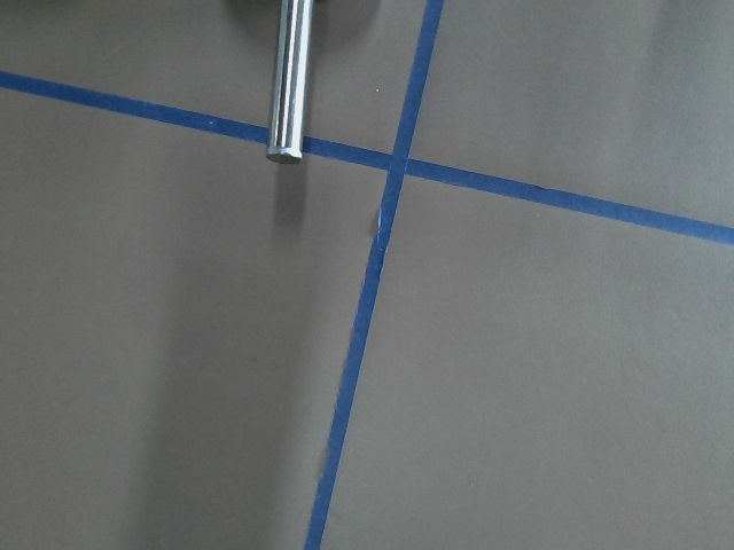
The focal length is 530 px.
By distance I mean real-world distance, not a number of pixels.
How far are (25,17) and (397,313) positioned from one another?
296 millimetres

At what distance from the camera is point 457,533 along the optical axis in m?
0.336

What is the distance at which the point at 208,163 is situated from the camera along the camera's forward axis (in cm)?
33.0

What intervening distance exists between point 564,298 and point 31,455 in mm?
354

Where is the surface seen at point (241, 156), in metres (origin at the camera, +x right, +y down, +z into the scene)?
(-0.079, -0.073, 0.329)

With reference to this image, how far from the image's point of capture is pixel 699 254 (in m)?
0.324

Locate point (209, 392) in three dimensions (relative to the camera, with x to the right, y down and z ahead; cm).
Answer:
(-10.1, 7.6, 33.6)

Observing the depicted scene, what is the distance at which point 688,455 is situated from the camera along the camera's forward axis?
0.329m

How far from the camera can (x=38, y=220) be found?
334 mm

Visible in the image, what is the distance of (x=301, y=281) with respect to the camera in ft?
1.088

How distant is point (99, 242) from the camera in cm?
33.4

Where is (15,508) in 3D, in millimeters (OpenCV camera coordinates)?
(-230, 153, 343)

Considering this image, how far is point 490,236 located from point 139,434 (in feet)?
0.836

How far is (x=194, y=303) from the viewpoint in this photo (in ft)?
1.095

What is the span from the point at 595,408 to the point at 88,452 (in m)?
0.322

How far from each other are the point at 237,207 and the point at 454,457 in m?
0.207

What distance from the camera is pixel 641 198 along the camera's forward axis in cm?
32.3

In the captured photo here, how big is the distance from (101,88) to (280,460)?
0.848ft
